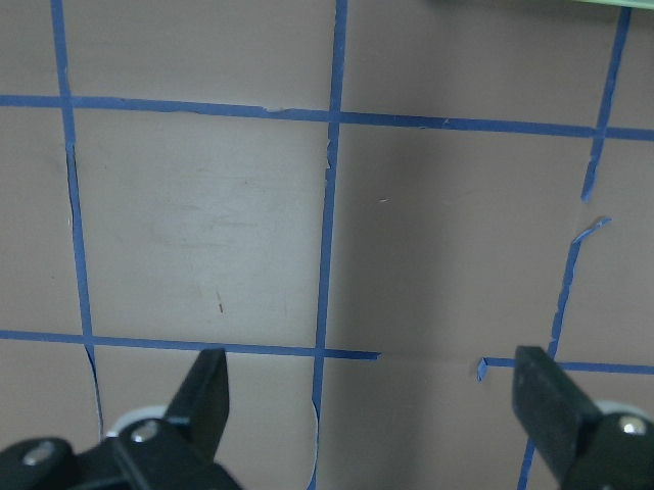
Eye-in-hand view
est. distance the point at (25, 90) to the point at (92, 59) (metres): 0.07
the point at (92, 59) distance from viewpoint (metres): 0.41
d(the point at (480, 323), the point at (301, 184)) (metres): 0.23
the point at (85, 349) camera distance (metres): 0.49
d(the point at (354, 420), the point at (21, 155)) (metres): 0.42
the point at (354, 420) depth (from camera) (metres): 0.52
sensor-to-point at (301, 184) distance (metres): 0.44
